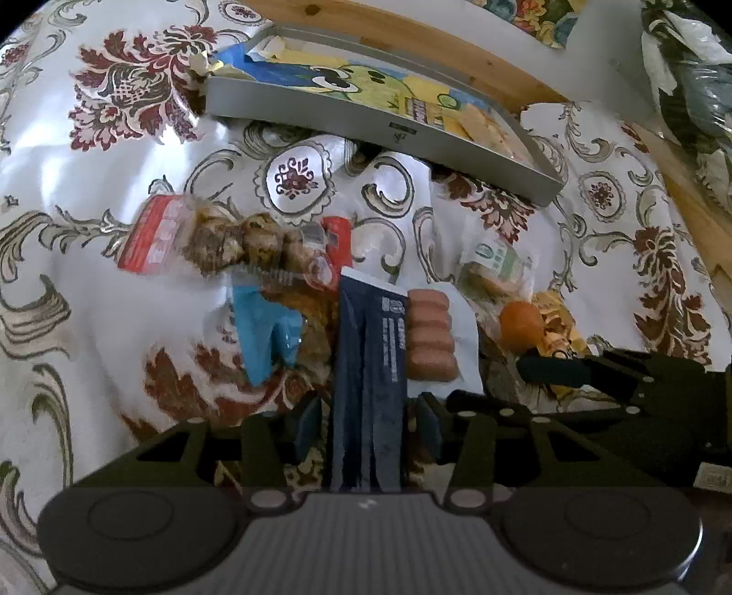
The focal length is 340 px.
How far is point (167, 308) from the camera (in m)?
0.157
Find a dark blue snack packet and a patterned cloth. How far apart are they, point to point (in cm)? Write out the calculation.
Dark blue snack packet: at (369, 393), depth ≈ 15.1 cm
Patterned cloth: at (110, 356), depth ≈ 11.6 cm
Gap across the image ≈ 11.5 cm
Depth gap = 15.1 - 11.6 = 3.5 cm
Total distance = sqrt(gap across the image^2 + depth gap^2) = sqrt(11.5^2 + 3.5^2) = 12.0 cm
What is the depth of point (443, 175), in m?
0.286
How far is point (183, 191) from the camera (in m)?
0.212
